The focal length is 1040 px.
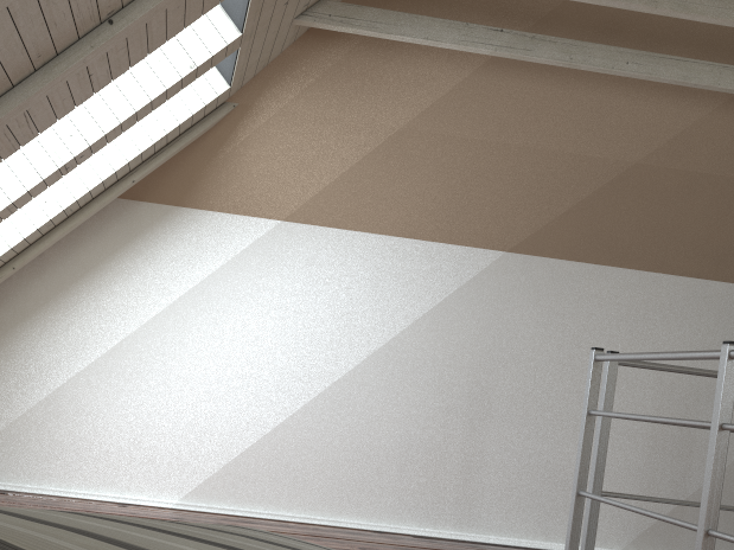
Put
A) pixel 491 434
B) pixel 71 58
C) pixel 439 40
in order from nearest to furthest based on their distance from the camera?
1. pixel 71 58
2. pixel 439 40
3. pixel 491 434

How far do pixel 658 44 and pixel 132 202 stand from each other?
86.8 inches

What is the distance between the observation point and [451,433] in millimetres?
4631

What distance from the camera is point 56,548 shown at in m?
0.56

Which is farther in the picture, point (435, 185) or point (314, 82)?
point (435, 185)

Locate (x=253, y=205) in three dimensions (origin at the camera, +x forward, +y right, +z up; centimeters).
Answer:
(452, -49, 29)

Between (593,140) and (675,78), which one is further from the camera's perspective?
(593,140)

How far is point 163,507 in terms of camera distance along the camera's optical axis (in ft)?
14.2

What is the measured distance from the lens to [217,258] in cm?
450

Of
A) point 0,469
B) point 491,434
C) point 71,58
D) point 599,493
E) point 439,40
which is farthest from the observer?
point 491,434

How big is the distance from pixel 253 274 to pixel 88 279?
0.71m

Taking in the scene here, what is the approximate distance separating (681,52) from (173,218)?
2.14 meters

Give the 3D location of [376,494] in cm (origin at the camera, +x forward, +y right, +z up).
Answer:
(454, 4, -97)

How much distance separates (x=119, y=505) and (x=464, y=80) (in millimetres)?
2231

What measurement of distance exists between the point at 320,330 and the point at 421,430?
0.63 meters

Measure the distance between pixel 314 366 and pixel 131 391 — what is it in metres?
0.80

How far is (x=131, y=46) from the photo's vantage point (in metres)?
2.73

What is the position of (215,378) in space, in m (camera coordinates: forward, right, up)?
(4.45, -0.65, -0.45)

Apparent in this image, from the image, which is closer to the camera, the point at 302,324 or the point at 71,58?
the point at 71,58

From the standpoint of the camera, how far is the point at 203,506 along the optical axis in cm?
438

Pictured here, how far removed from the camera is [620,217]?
4.71 meters

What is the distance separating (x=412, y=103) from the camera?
4.35 metres

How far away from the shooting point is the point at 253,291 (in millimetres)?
4520
